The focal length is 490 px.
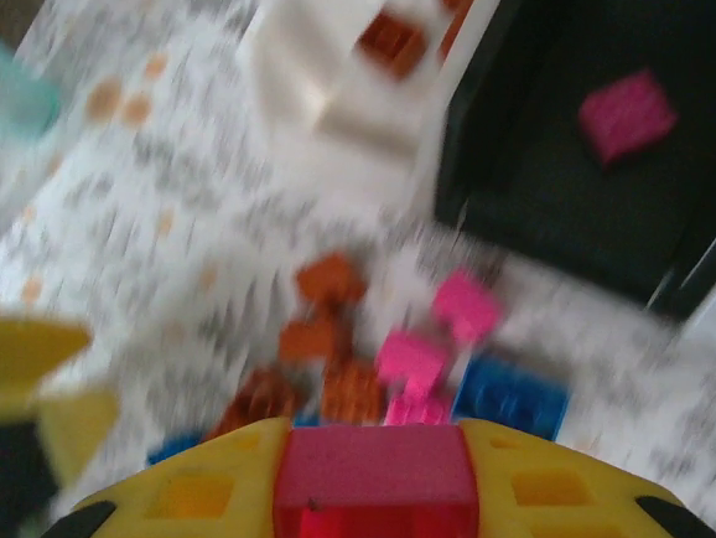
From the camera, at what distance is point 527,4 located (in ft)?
0.677

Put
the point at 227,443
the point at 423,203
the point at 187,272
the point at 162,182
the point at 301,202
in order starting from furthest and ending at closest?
the point at 162,182
the point at 187,272
the point at 301,202
the point at 423,203
the point at 227,443

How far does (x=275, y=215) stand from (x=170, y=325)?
0.105 meters

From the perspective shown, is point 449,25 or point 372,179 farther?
point 449,25

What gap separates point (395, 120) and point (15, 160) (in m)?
0.348

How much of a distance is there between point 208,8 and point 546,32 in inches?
10.48

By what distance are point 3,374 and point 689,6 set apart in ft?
1.383

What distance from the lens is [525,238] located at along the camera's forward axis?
22.1 cm

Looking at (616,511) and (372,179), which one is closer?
(616,511)

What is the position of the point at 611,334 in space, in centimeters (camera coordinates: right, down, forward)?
(12.5, 3.2, 23.5)

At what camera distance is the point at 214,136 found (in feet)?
1.144

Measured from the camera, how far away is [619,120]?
23.0cm

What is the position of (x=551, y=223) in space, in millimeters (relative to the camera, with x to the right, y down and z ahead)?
(86, -20, 211)

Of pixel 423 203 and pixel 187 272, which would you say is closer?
pixel 423 203

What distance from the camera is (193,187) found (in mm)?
346

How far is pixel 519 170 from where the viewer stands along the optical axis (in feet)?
0.852

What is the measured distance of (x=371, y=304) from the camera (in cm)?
28.2

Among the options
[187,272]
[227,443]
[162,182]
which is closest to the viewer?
[227,443]

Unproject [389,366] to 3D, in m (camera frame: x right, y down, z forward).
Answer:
(0.016, 0.048, 0.239)

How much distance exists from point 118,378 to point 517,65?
31.7 centimetres

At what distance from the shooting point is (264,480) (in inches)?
2.82

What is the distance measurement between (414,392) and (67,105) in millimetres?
385

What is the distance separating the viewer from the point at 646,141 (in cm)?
23.1
